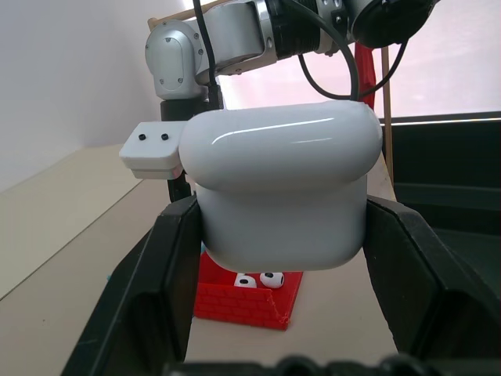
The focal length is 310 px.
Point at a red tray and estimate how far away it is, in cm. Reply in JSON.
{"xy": [264, 307], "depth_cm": 20.4}
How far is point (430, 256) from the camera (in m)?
0.06
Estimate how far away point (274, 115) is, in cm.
7.7
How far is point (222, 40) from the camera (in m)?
0.26
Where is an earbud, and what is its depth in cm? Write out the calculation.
Location: (272, 280)
Edges: (261, 280), (283, 280)
Size in pixels = 283 - 261 = 22 px
True size ≈ 1.7 cm
Distance = focal length * true size / size in pixels = 310 * 1.7 / 22 = 24.0 cm
